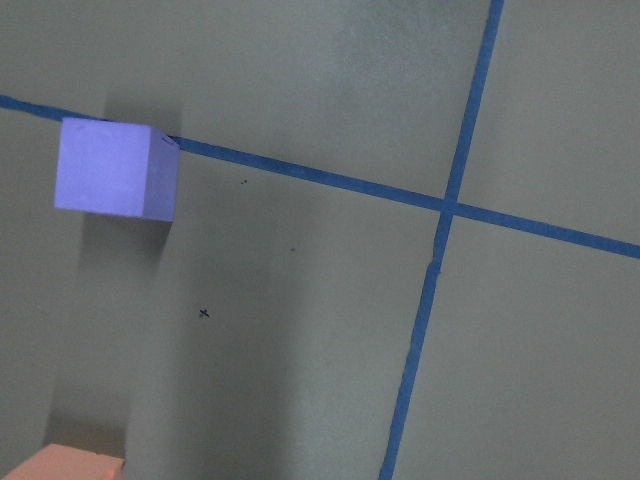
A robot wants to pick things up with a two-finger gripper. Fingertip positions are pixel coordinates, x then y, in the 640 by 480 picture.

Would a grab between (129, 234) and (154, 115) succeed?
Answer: Yes

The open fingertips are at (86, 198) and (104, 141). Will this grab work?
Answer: No

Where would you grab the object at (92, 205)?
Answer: [[107, 233], [129, 114]]

